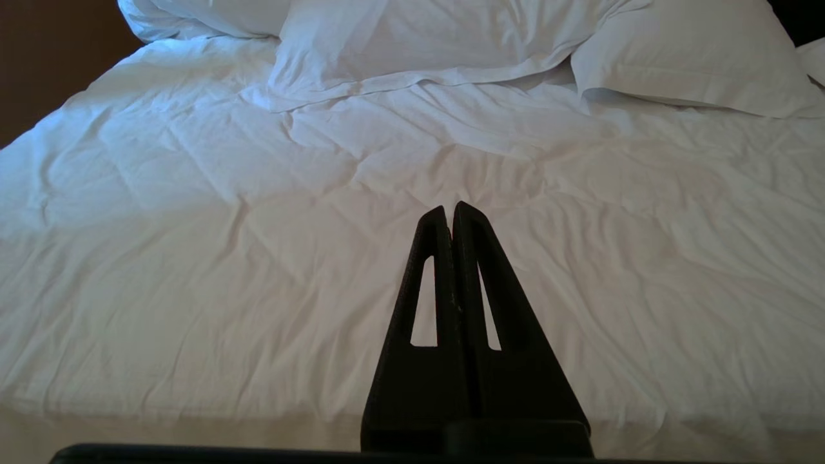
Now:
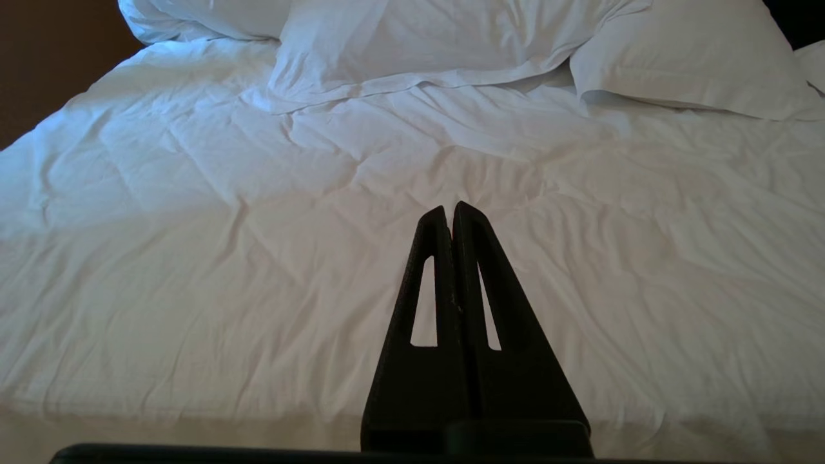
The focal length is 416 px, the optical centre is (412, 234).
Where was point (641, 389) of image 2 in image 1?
[642, 388]
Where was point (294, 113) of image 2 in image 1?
[294, 111]
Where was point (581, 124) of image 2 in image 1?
[582, 122]
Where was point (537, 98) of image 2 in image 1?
[538, 96]
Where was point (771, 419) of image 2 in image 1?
[772, 419]
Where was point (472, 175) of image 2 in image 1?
[473, 174]
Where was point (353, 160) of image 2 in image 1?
[353, 159]
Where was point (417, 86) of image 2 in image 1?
[418, 84]
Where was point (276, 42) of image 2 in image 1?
[275, 40]
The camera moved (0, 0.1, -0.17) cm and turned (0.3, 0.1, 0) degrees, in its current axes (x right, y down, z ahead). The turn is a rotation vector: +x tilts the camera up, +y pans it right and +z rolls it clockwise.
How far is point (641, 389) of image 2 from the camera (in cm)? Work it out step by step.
In image 1: (642, 388)
Lens distortion: small
With the camera's turn undone = (642, 388) rotated by (-0.3, -0.1, 0) degrees = (642, 390)
Disparity in x = 642 − 641 = 1 px, too small to triangulate
Estimated depth ≈ 41.0 cm
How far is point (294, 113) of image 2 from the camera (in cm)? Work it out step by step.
In image 1: (294, 111)
Lens distortion: small
With the camera's turn undone = (294, 111) rotated by (-0.3, -0.1, 0) degrees = (293, 113)
Disparity in x = 293 − 294 = -1 px, too small to triangulate
Estimated depth ≈ 82.3 cm
